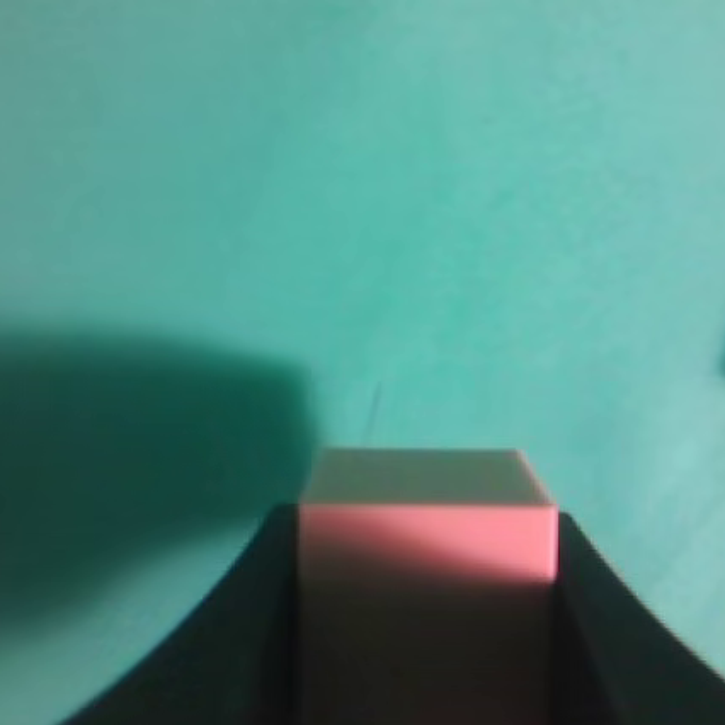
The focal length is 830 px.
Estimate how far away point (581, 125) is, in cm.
15.2
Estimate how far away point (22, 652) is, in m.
0.17
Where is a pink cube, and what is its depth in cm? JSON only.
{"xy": [426, 545], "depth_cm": 9.4}
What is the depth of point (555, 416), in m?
0.16
